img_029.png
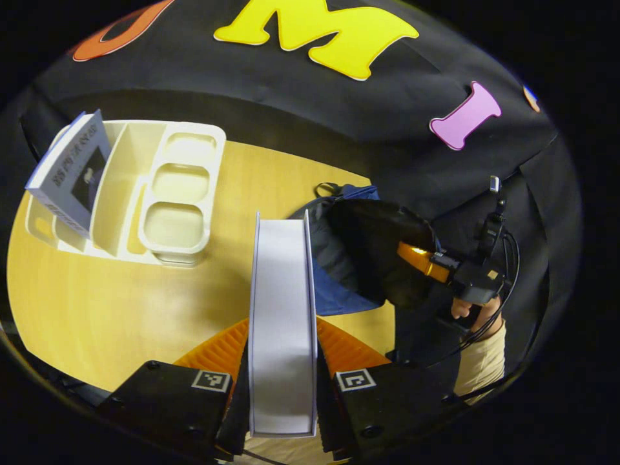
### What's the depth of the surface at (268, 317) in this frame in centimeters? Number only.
10.5

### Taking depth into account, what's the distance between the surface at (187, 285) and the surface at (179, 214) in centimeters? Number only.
18.4

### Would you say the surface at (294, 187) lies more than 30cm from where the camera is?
Yep

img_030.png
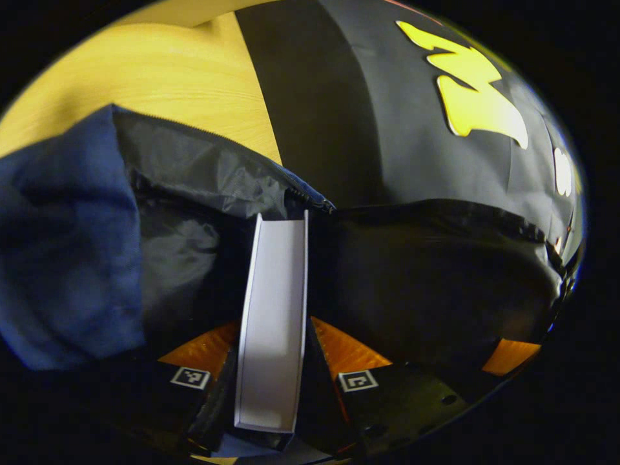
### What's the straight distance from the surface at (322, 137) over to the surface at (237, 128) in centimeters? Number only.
14.4

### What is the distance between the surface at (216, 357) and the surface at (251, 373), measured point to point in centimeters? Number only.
2.3

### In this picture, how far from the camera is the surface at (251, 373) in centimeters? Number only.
8.3

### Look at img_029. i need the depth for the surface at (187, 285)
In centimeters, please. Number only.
33.8

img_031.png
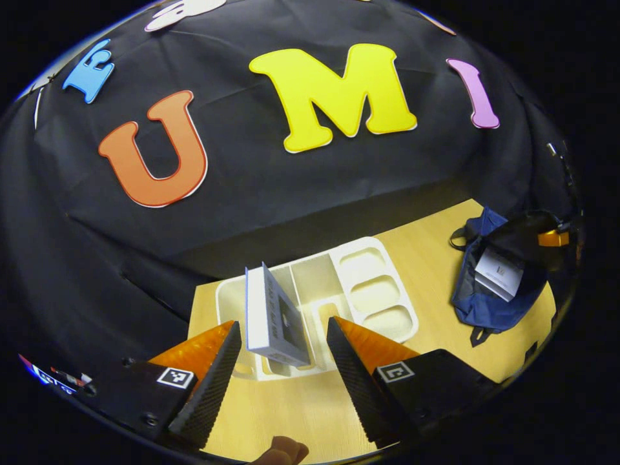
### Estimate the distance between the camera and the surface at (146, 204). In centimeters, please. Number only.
39.0

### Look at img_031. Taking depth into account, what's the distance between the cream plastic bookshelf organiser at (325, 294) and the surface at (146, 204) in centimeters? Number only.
52.1

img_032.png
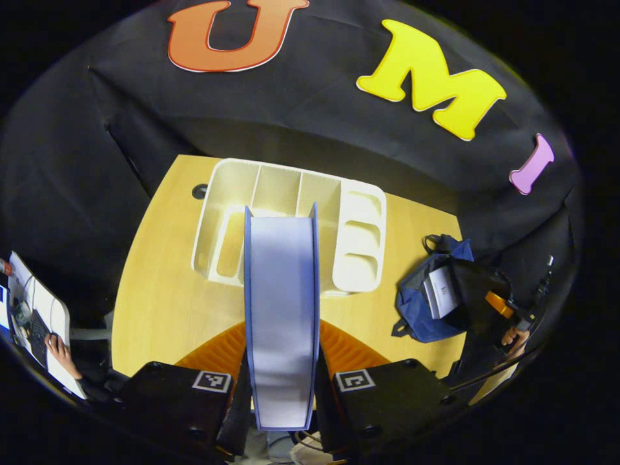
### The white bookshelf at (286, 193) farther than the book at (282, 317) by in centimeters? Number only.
30.1

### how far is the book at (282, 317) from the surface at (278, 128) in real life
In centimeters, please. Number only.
45.9

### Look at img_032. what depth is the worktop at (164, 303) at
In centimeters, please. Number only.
34.9

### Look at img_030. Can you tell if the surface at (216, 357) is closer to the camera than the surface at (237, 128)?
Yep

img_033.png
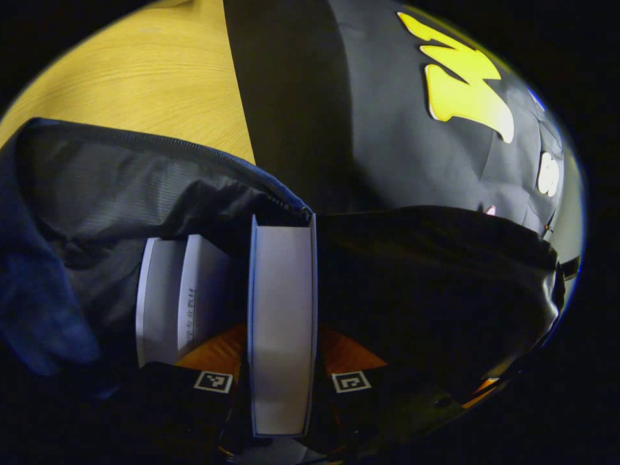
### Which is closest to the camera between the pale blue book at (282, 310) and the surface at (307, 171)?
pale blue book at (282, 310)

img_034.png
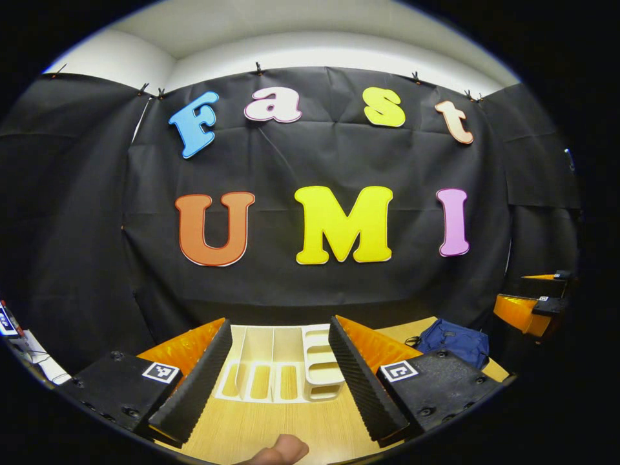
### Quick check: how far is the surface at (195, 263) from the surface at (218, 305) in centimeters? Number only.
18.1

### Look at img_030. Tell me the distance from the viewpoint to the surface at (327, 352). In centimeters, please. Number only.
9.3

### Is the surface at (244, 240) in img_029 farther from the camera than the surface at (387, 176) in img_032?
Nope

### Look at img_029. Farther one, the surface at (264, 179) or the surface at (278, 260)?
surface at (264, 179)

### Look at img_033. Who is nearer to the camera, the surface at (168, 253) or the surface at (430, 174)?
surface at (168, 253)

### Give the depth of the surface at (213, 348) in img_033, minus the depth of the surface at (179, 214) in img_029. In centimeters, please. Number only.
-15.4

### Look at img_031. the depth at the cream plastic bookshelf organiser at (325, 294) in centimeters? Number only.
47.9

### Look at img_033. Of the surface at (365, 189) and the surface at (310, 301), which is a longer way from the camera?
surface at (365, 189)

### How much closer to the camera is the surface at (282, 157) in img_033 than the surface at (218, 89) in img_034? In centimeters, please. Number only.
26.6

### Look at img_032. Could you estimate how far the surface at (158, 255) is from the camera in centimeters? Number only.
38.8

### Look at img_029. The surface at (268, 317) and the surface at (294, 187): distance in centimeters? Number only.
48.8

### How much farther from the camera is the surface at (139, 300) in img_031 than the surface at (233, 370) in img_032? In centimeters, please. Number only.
44.1

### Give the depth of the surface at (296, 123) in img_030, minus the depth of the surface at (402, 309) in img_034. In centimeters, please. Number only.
-32.1

